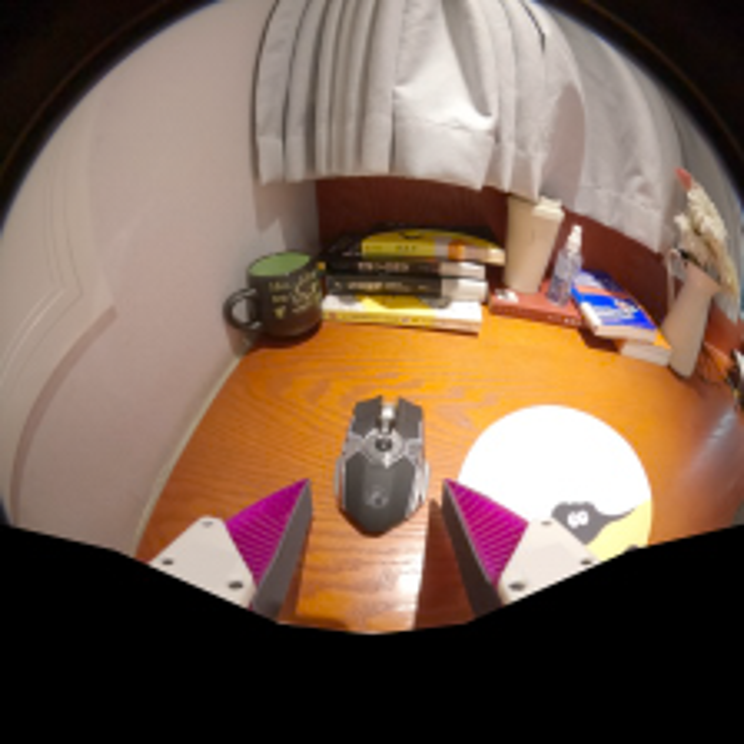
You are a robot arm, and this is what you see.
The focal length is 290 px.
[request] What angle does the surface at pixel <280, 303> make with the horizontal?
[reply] Approximately 84°
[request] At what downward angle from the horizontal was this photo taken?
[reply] Approximately 43°
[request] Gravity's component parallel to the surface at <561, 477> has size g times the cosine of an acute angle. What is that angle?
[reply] Approximately 89°
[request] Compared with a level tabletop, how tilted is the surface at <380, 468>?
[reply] Approximately 13°
